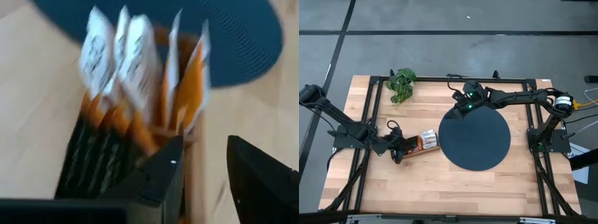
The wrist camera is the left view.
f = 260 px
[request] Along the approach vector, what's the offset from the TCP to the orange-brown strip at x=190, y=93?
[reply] 5.7 centimeters more.
